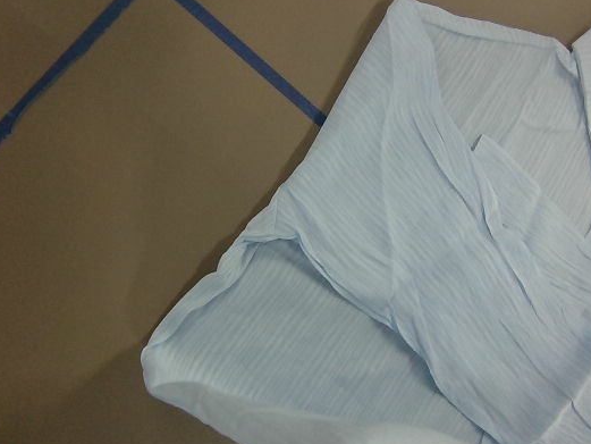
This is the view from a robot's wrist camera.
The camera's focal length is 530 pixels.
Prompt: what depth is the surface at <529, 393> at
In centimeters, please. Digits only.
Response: 44.4

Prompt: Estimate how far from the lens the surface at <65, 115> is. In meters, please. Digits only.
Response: 0.343

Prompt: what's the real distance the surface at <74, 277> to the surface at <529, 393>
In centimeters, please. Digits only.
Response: 37.0

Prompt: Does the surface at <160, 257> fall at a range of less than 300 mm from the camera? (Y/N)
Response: N

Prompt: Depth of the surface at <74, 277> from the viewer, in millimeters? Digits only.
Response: 340

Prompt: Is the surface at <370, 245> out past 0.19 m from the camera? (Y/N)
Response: Y

